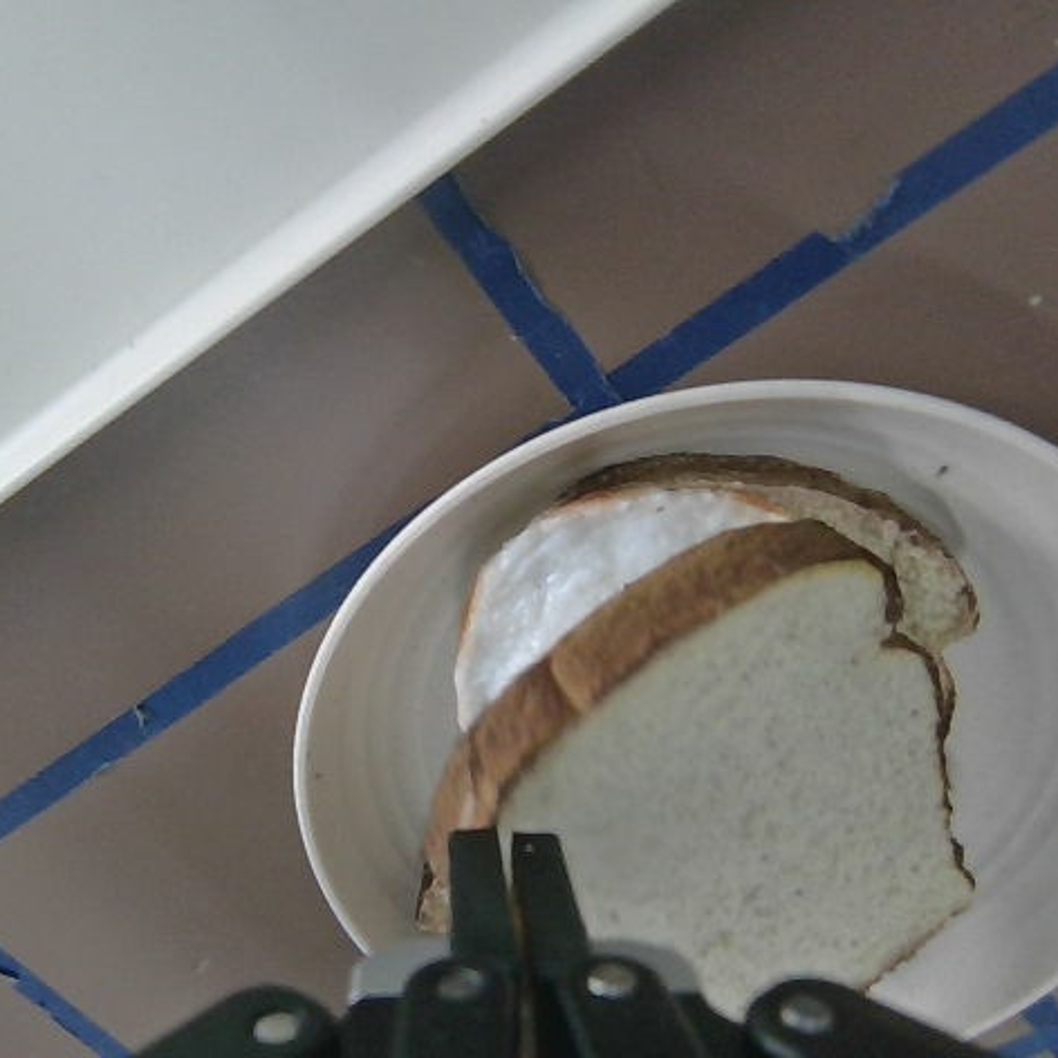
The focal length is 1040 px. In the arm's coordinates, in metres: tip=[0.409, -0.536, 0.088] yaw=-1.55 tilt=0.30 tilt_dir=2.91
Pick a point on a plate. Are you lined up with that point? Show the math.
Plate: at (1043, 536)
Where the gripper would land: (505, 795)
Gap right in the image ~ 0.110 m
Gap up in the image ~ 0.028 m
Image right, in the arm's axes = (cos(yaw), sin(yaw)) = (cos(-1.55), sin(-1.55)) = (0.021, -1.000)
Image up, in the arm's axes = (-sin(yaw), cos(yaw)) = (1.000, 0.021)
Move = gap right * image right + gap up * image up = 0.110 * (0.021, -1.000) + 0.028 * (1.000, 0.021) = (0.030, -0.109) m
Goal = tip + move = (0.409, -0.536) + (0.030, -0.109) = (0.439, -0.645) m
Length of the move = sqrt(0.030**2 + (-0.109)**2) = 0.113 m
Lined up (within 0.02 m)? 0.113 >= 0.02, so no
